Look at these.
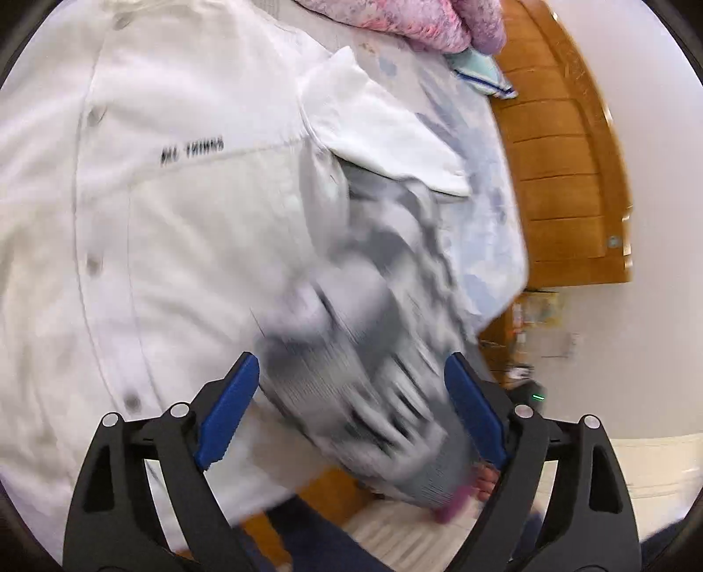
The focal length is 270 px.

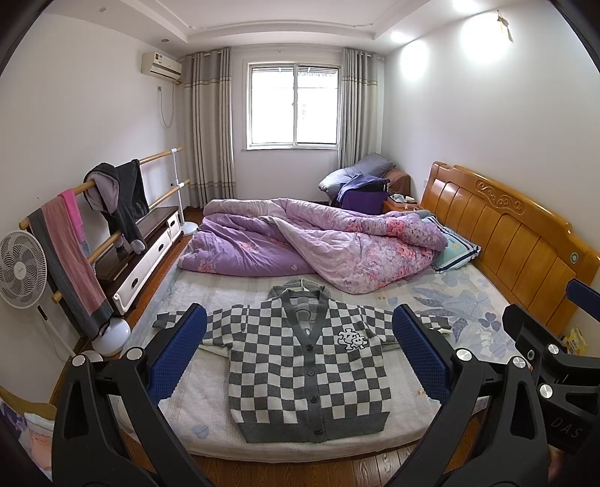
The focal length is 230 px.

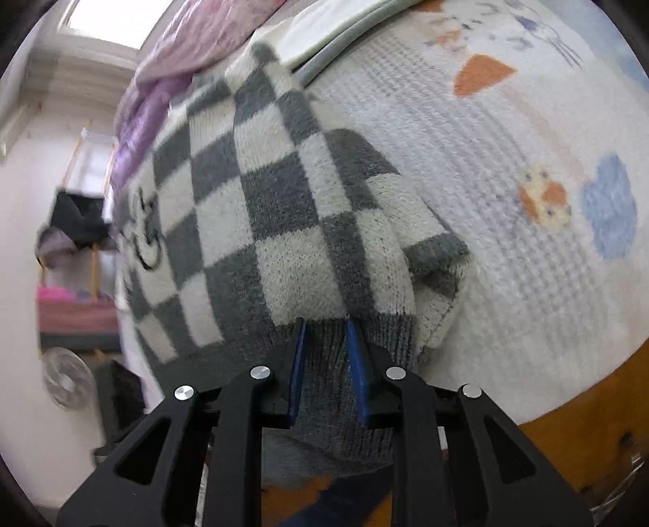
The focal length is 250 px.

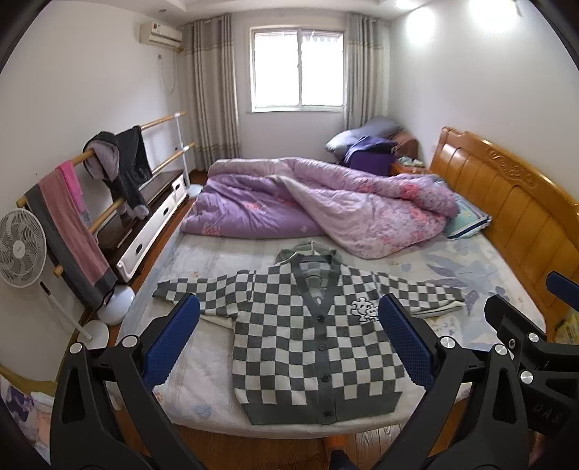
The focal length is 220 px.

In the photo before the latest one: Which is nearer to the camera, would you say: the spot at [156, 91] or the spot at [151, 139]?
the spot at [156, 91]

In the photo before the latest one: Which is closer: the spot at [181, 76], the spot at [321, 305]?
the spot at [321, 305]

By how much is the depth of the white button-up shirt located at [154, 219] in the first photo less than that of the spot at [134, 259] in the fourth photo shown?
49.5 in

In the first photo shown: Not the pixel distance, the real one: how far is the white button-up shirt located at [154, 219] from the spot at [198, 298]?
2.7 in

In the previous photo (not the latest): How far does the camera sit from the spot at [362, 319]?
4.6 in

